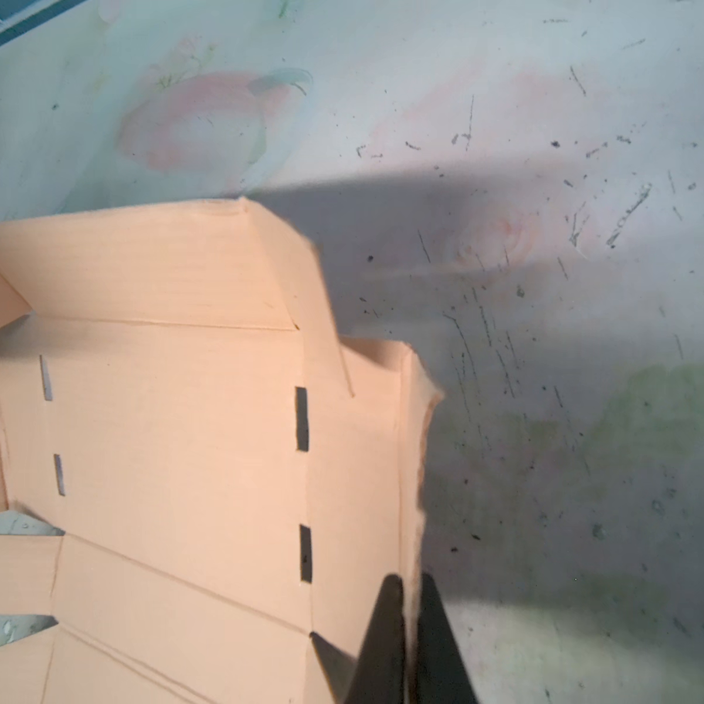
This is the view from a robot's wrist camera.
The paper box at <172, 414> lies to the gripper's left.
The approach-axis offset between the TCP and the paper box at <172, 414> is 7 cm.
